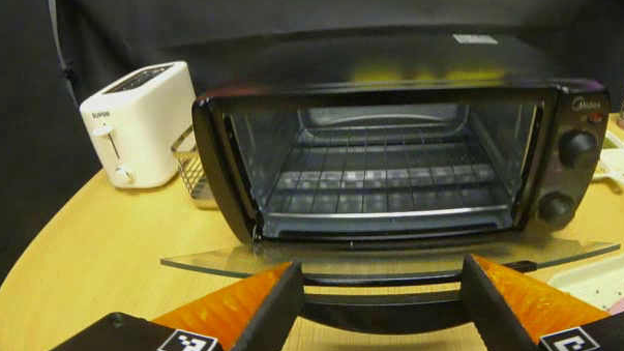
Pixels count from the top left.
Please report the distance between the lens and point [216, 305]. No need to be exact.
About 5 inches
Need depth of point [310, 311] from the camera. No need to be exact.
About 6 inches
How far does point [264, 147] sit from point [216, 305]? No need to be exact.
About 8 inches
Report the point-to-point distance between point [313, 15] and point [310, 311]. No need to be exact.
About 21 inches
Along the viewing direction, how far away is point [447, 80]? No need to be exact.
About 8 inches
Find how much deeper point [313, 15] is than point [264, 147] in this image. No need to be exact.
About 8 inches
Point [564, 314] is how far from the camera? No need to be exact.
About 3 inches
